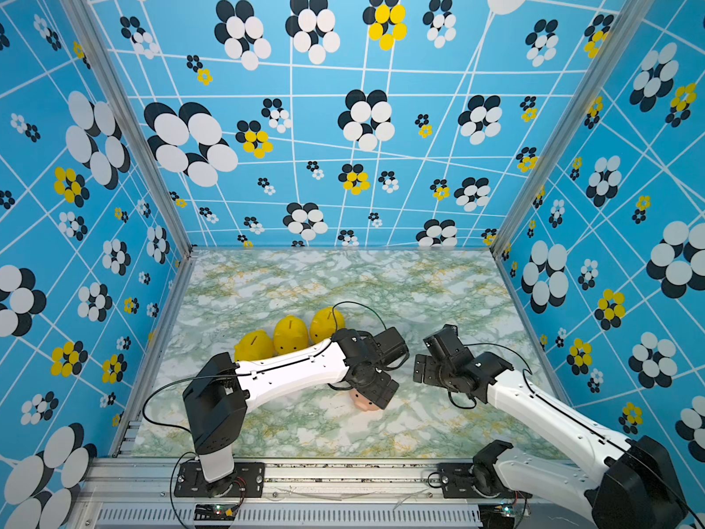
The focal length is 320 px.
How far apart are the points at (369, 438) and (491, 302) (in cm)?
60.6
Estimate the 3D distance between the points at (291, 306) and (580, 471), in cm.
78.7
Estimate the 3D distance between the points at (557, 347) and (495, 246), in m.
0.43
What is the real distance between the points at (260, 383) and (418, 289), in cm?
77.8
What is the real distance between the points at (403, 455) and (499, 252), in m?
0.85
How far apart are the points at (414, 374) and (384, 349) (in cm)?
23.2
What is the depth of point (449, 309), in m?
1.06
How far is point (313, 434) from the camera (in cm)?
82.1
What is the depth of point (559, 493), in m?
0.51
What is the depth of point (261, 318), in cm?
104.1
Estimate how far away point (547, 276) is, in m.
1.00
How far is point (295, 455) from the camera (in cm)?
79.2
